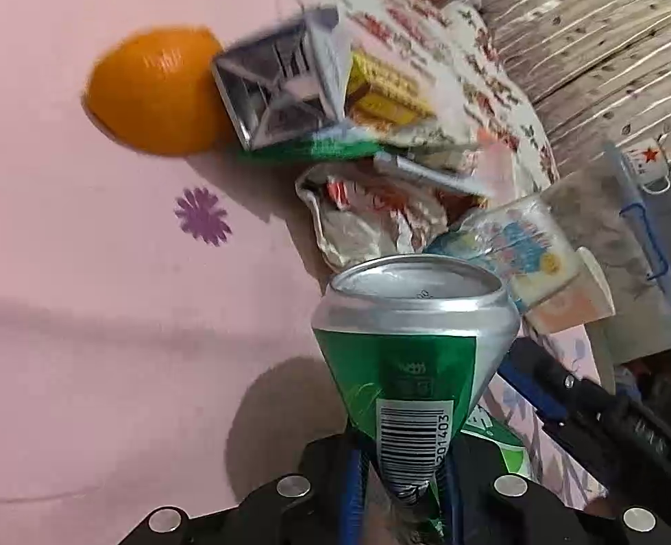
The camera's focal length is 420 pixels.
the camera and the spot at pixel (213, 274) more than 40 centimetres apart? No.
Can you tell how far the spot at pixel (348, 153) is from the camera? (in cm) Maybe 19.2 centimetres.
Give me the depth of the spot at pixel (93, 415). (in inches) Looks like 4.4 inches.
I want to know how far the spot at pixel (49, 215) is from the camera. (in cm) Looks like 12.5 centimetres.
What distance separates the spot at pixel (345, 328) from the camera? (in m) It's about 0.087 metres away.
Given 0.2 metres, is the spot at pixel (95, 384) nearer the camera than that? Yes.
